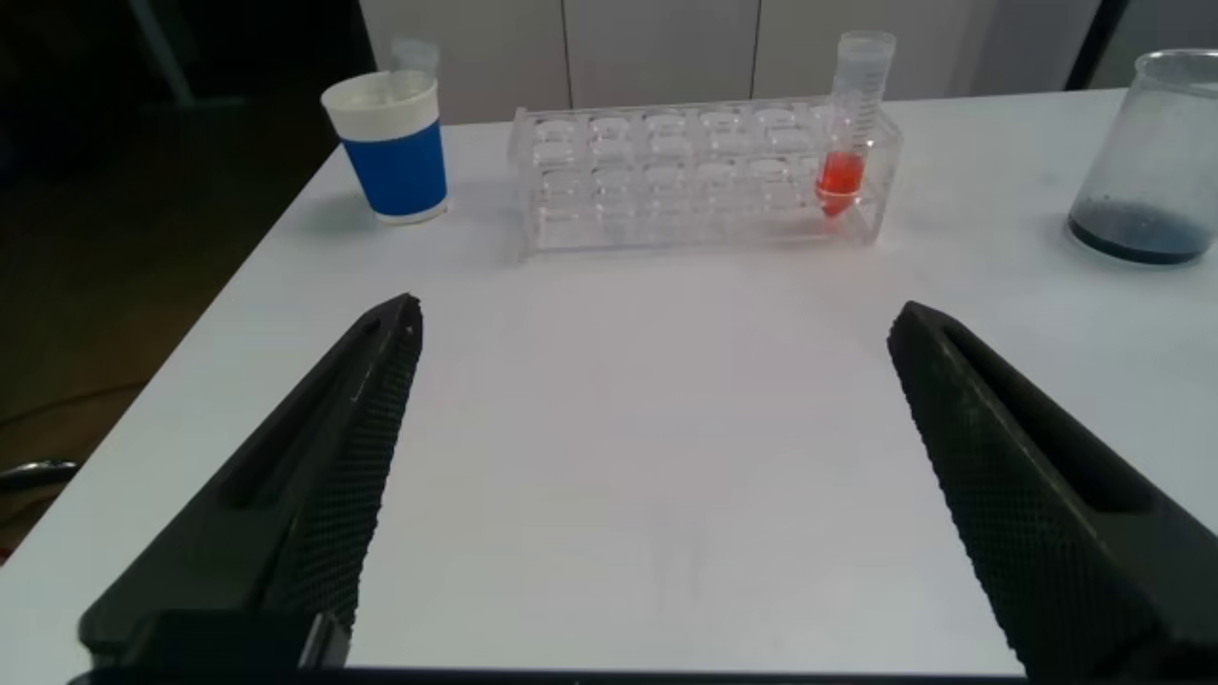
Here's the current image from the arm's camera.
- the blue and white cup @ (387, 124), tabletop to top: 9.2 centimeters.
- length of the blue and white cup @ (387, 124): 10.9 centimeters.
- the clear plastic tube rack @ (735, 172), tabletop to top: 7.2 centimeters.
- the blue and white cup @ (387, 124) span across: 6.3 centimeters.
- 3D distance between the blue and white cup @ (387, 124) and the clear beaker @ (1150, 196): 46.6 centimeters.
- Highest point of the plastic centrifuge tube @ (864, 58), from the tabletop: 12.0 centimeters.
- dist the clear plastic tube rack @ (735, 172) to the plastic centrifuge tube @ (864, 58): 9.4 centimeters.
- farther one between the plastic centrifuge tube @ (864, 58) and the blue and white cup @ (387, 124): The blue and white cup.
